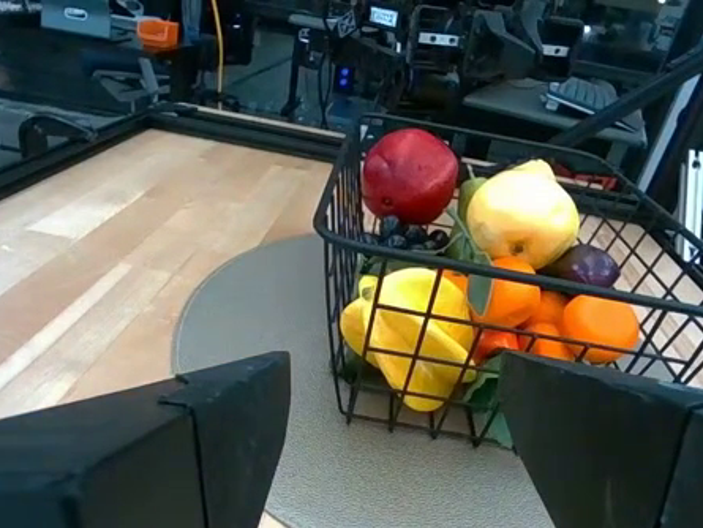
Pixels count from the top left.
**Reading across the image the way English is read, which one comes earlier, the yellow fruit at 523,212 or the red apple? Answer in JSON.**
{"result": "the red apple"}

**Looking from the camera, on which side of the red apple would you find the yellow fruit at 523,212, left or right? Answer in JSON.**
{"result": "right"}

